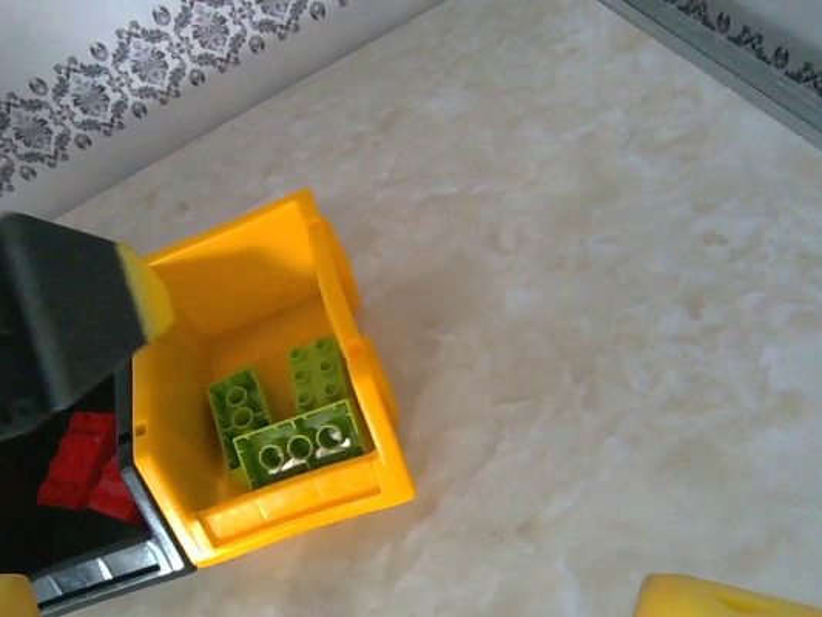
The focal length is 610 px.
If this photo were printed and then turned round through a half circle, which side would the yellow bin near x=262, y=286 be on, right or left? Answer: Right.
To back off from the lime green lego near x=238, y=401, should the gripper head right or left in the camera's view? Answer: Right.
